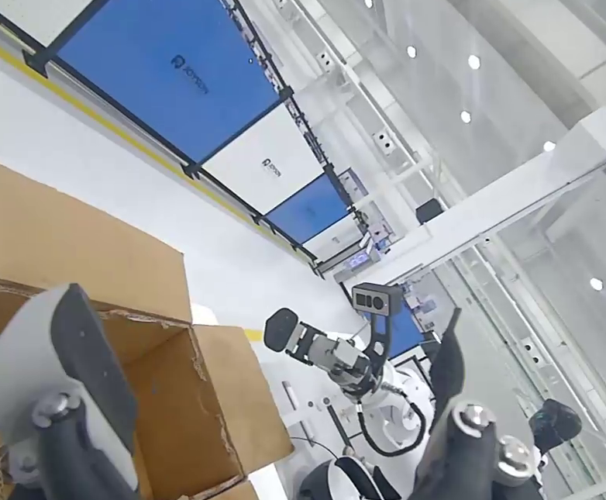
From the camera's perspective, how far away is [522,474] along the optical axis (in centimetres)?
7.4

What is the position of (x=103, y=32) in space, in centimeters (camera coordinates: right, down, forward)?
(-113.5, -123.9, 211.3)

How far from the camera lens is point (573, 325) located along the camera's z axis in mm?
6199

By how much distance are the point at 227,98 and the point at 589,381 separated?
6.82 meters

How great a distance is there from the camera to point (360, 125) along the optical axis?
23.465 ft

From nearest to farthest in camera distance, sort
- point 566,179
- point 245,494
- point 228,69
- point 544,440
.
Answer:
point 245,494 < point 544,440 < point 228,69 < point 566,179

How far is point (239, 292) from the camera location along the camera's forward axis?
294.9 centimetres

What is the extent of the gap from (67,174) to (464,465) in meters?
2.15

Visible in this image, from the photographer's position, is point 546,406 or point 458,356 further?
point 546,406

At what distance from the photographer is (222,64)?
2.64m

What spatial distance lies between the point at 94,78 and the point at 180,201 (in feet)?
3.12

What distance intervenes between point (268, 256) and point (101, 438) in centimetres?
413.3

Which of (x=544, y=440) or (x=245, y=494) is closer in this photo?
(x=245, y=494)

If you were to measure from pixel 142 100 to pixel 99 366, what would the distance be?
2882mm

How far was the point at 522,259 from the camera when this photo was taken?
6.59 metres

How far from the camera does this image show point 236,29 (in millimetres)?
2496

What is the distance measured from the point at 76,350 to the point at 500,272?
7.42m

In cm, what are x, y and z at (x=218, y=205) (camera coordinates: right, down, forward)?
(-80.8, -42.3, 356.9)

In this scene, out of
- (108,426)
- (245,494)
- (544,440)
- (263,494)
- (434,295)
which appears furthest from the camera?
(434,295)

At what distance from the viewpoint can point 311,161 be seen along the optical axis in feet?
12.86

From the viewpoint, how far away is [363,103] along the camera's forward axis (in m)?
7.29

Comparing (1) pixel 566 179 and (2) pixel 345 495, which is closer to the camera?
(2) pixel 345 495

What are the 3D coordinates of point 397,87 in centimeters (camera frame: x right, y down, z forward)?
(173.0, -297.9, 731.1)
